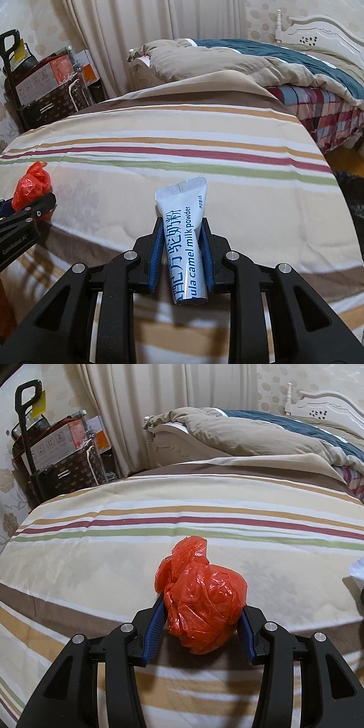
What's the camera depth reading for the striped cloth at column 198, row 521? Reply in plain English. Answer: Roughly 19.0 centimetres.
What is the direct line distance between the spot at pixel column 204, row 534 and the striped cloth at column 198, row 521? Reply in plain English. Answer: About 2.2 centimetres.
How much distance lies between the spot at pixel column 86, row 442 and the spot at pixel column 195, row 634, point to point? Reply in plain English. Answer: About 138.2 centimetres.
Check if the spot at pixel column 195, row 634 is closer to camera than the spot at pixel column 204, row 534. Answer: yes
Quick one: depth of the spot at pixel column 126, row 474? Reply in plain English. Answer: The spot at pixel column 126, row 474 sits about 166.6 centimetres away.
